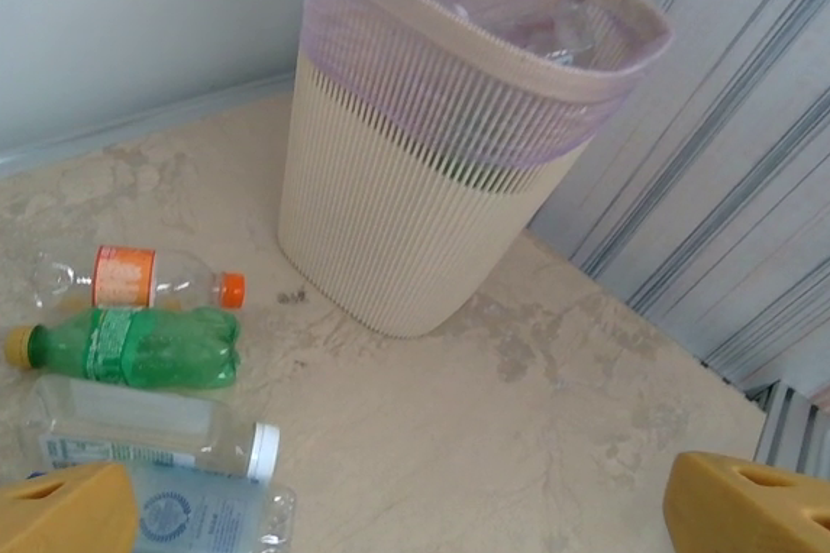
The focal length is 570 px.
Operator: Suppose the lens faces north horizontally: is the white-capped bottle at (78, 423) more to the east or west of the image centre?
Robot: West.
Operator: Which direction, right or left, in the camera's frame, would you tell someone to slide the gripper so it sits level with the green bottle at (149, 348) side to side?
Robot: Left.
